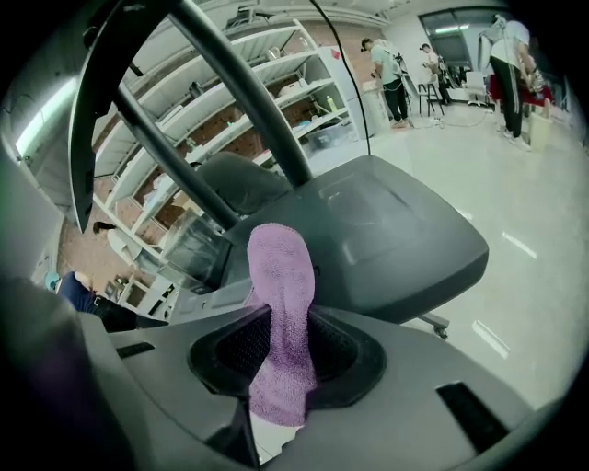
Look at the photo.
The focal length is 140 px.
Question: If you measured straight from the spot at [367, 222] to the cloth at pixel [281, 295] with a ruler, what would you get? I need it in cm. Answer in a sentence.
Answer: That's roughly 10.9 centimeters.

Question: Give the depth of the plate at pixel [405, 231] relative to the camera. I need it in cm. Answer in a sentence.
Answer: That's 10.4 centimeters.

Question: For this image, determine the depth of the cloth at pixel [281, 295]. I need it in cm. Tell me briefly.
Answer: Approximately 9.9 centimeters.

